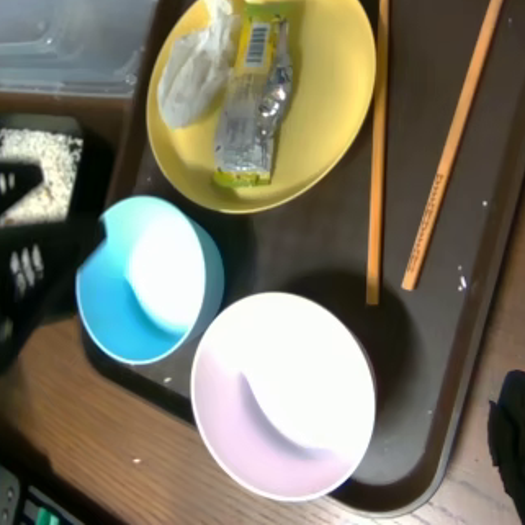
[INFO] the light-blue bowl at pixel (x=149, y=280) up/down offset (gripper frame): Down 6in.
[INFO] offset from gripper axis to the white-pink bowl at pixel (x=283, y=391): Right 2in, down 7in.
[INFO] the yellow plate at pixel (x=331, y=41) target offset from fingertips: Right 3in, up 1in, forward 12in.
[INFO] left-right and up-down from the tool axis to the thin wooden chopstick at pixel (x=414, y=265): Right 5in, down 3in.
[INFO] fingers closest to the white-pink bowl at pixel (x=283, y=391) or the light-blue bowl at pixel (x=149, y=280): The white-pink bowl.
